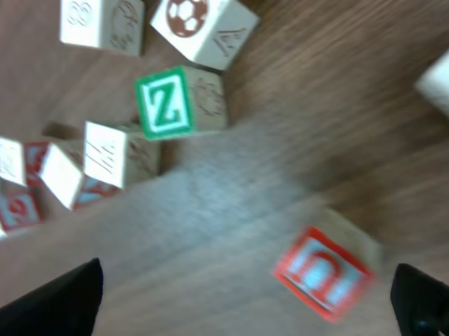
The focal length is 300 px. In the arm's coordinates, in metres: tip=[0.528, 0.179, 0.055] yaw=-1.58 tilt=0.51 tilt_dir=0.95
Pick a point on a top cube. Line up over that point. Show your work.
Top cube: at (101, 22)
Spot straight below the gripper: (302, 219)
Offset right in the picture ≈ -0.101 m
Offset up in the picture ≈ 0.100 m
Picture right, in the arm's axes = (cos(yaw), sin(yaw)) = (cos(-1.58), sin(-1.58)) = (-0.009, -1.000)
Picture up, in the arm's axes = (-sin(yaw), cos(yaw)) = (1.000, -0.009)
Move = offset right · picture right + offset up · picture up = -0.101 · (-0.009, -1.000) + 0.100 · (1.000, -0.009) = (0.101, 0.100) m
Goal = tip + move = (0.528, 0.179) + (0.101, 0.100) = (0.629, 0.279) m
Distance to move = √(0.101² + 0.100²) = 0.142 m
Lined up already (within 0.02 m)? 0.142 ≥ 0.02, so no
